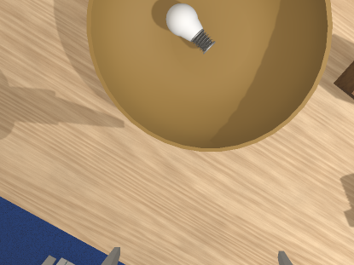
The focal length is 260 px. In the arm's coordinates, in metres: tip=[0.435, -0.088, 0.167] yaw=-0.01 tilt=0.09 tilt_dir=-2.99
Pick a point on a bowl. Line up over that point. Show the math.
Bowl: pixel (239, 10)
Going straight down, the gripper lands at: (215, 146)
Gap right in the picture ≈ 0.014 m
Gap up in the picture ≈ 0.118 m
Picture right, in the arm's axes = (cos(yaw), sin(yaw)) = (cos(-0.01), sin(-0.01)) = (1.000, -0.010)
Picture up, in the arm's axes = (-sin(yaw), cos(yaw)) = (0.010, 1.000)
Move = gap right · picture right + gap up · picture up = 0.014 · (1.000, -0.010) + 0.118 · (0.010, 1.000) = (0.015, 0.118) m
Goal = tip + move = (0.435, -0.088) + (0.015, 0.118) = (0.450, 0.030) m
Length of the move = √(0.015² + 0.118²) = 0.119 m
Lined up already (within 0.02 m)? 0.119 ≥ 0.02, so no
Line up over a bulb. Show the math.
Bulb: pixel (187, 25)
Going straight down, the gripper lands at: (215, 146)
Gap right in the picture ≈ -0.023 m
Gap up in the picture ≈ 0.105 m
Picture right, in the arm's axes = (cos(yaw), sin(yaw)) = (cos(-0.01), sin(-0.01)) = (1.000, -0.010)
Picture up, in the arm's axes = (-sin(yaw), cos(yaw)) = (0.010, 1.000)
Move = gap right · picture right + gap up · picture up = -0.023 · (1.000, -0.010) + 0.105 · (0.010, 1.000) = (-0.022, 0.105) m
Goal = tip + move = (0.435, -0.088) + (-0.022, 0.105) = (0.413, 0.017) m
Length of the move = √((-0.022)² + 0.105²) = 0.107 m
Lined up already (within 0.02 m)? 0.107 ≥ 0.02, so no
